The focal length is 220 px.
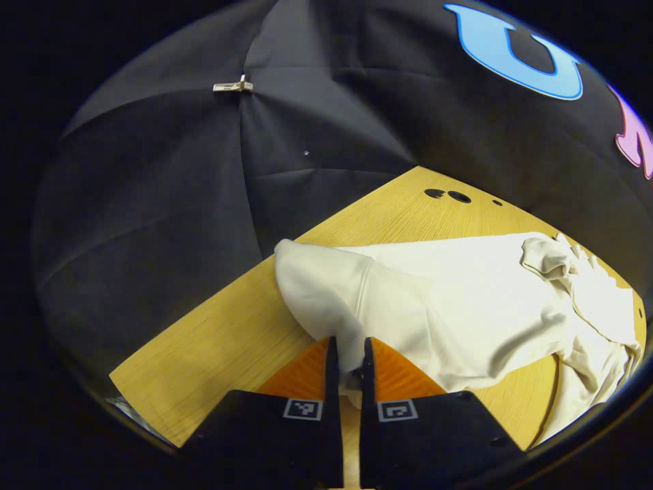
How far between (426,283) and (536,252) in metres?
0.220

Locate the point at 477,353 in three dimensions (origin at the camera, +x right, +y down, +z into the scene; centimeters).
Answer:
(12.3, 10.4, 12.8)

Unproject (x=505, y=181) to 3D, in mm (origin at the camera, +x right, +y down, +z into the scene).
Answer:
(415, -178, 367)

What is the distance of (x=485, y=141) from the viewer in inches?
13.15

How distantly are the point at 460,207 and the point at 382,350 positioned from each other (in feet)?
1.155

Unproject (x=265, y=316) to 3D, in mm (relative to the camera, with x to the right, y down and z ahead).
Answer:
(-54, 70, 175)

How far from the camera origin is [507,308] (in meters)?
0.162

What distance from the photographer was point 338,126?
1.503 ft

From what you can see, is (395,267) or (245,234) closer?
(395,267)

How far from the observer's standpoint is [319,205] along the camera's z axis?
0.580 m

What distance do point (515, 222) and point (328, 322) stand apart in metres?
0.438

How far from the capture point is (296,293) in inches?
6.72

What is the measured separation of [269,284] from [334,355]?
11.5 centimetres

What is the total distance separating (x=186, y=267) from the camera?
45.5cm

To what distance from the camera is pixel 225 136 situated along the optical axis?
38.2 cm

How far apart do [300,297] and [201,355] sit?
108 millimetres

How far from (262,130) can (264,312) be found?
0.449 meters

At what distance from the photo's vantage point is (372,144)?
48.5 centimetres

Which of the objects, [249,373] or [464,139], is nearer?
[249,373]

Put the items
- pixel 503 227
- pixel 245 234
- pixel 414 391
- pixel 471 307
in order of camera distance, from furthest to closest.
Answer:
pixel 245 234 → pixel 503 227 → pixel 471 307 → pixel 414 391

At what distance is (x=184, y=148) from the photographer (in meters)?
0.332

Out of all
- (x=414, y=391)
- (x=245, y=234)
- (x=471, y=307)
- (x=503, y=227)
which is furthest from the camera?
(x=245, y=234)

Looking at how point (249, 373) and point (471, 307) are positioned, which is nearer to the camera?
point (249, 373)
